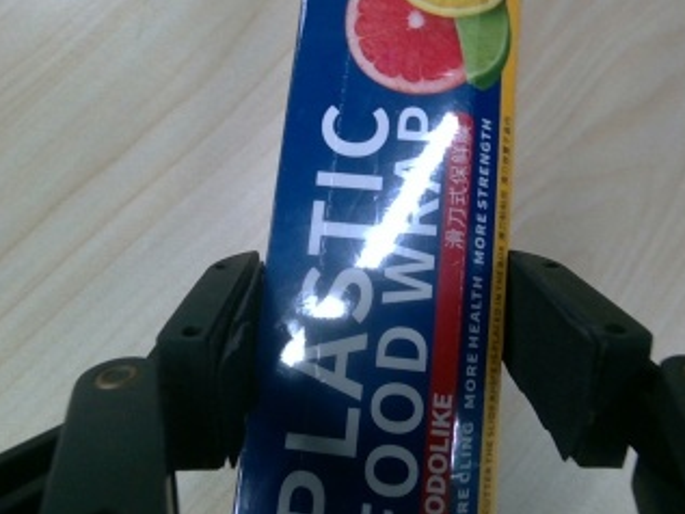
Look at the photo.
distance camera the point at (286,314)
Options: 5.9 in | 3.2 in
3.2 in
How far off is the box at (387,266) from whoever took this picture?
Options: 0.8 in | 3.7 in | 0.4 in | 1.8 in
3.7 in
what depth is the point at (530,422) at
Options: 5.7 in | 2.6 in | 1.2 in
5.7 in
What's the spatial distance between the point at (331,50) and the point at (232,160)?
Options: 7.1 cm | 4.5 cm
7.1 cm
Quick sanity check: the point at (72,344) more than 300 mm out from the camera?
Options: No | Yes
No
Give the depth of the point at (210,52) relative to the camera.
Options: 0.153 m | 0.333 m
0.153 m
